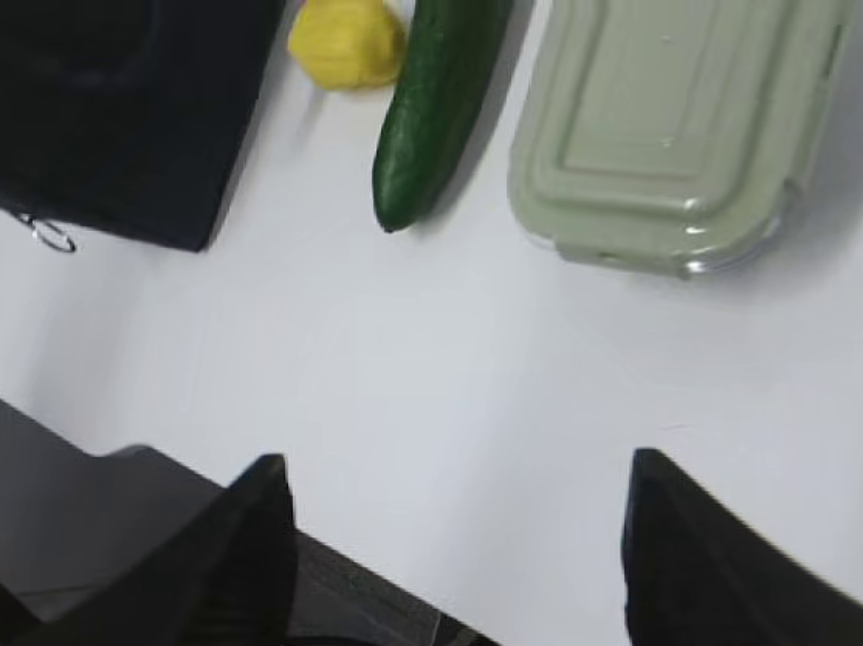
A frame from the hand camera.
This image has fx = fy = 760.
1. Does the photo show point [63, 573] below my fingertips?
yes
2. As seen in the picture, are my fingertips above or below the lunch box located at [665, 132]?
below
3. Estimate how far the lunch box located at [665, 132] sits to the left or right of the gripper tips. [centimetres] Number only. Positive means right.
7.5
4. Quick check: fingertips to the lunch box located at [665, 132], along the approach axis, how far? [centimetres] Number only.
16.4
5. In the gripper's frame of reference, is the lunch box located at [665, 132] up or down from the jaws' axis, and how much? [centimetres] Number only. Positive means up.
3.1
